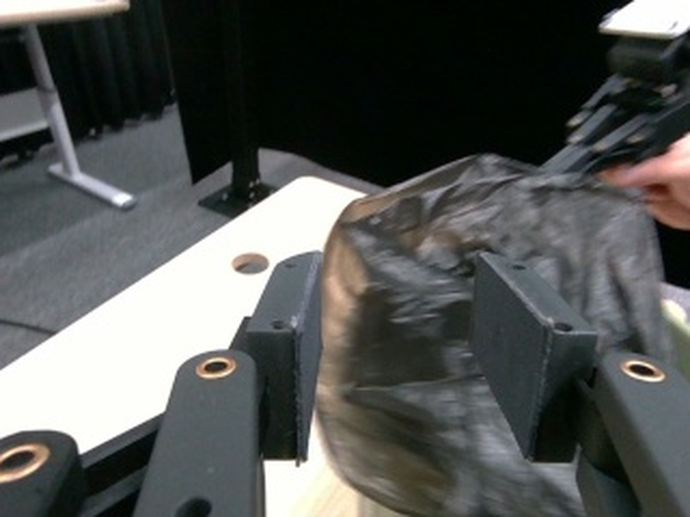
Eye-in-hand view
### Relative to the camera, is the point at <214, 134> farther off than the point at <78, 123>? Answer yes or no.
no

### which is deeper the point at <74, 222> or the point at <231, 52>
point at <74, 222>

### What's the camera depth reading for the point at <315, 126> (metres)? Round it.
1.6

